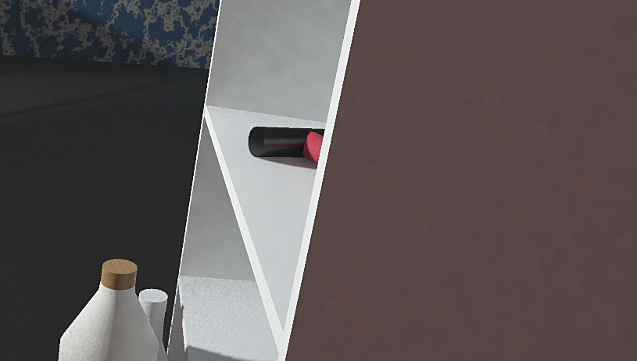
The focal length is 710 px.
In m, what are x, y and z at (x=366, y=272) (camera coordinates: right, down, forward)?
(0.022, 0.043, 0.328)

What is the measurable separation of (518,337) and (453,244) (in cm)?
6.9

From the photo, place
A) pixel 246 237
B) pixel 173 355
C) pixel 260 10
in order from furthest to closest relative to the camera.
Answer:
pixel 173 355 > pixel 260 10 > pixel 246 237

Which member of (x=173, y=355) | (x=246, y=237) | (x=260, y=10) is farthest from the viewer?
(x=173, y=355)

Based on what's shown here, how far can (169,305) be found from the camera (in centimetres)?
121.3

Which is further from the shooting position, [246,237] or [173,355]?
[173,355]

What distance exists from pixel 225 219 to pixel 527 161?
545 mm

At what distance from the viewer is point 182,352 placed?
0.874 metres

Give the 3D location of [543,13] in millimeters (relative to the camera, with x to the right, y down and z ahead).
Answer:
(97, -72, 305)

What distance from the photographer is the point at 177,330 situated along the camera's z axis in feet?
2.830

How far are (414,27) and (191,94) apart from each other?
261.9 cm

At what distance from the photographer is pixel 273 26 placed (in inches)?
30.21

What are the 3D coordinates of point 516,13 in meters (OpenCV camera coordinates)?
(0.084, -0.071, 0.302)

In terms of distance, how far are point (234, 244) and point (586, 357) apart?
1.725 ft

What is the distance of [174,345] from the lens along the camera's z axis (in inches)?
34.20

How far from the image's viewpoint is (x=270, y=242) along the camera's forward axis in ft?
1.468

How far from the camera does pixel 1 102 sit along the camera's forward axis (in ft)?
7.198

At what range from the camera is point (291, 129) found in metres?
0.636

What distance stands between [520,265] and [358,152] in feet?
0.346

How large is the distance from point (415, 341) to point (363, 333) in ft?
0.092

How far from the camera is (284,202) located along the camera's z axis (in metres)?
0.525

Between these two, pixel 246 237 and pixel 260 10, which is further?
pixel 260 10
